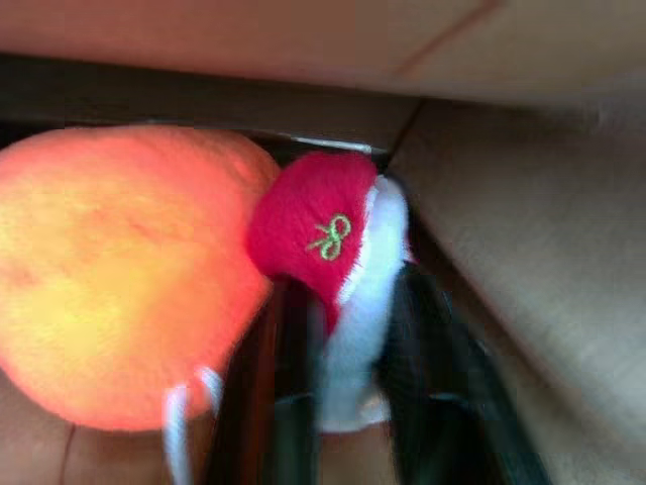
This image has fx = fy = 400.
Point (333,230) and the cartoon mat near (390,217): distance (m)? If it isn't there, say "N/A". N/A
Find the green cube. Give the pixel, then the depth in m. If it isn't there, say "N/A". N/A
what depth is the orange plush toy near (121,273) at
Answer in m. If it isn't there, say "N/A". Approximately 0.094 m.
I need to know if the red-and-white plush toy is closer than 0.036 m to the camera. (yes/no)
If it isn't there, say "N/A". No.
